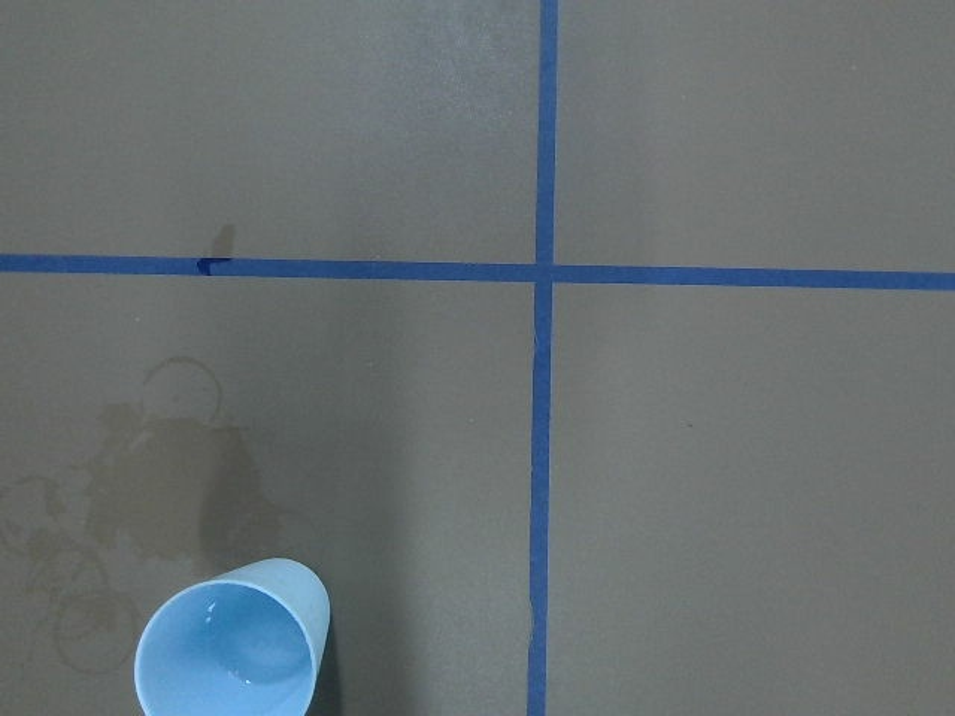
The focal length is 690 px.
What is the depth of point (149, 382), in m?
0.38
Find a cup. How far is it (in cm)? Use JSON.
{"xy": [233, 648], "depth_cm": 36.1}
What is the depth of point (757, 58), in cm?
39.1
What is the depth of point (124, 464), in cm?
37.7
